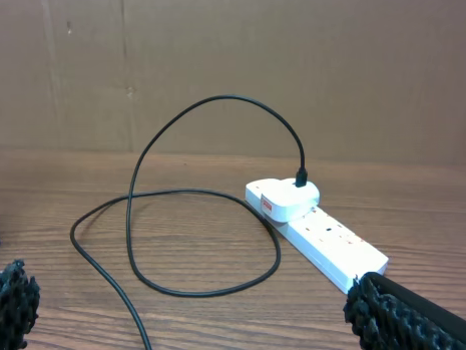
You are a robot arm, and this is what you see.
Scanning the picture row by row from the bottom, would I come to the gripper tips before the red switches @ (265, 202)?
yes
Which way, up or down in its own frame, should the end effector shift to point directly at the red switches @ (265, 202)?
down
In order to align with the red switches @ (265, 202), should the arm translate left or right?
right
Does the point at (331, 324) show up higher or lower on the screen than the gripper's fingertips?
lower
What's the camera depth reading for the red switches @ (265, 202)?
40.4 centimeters
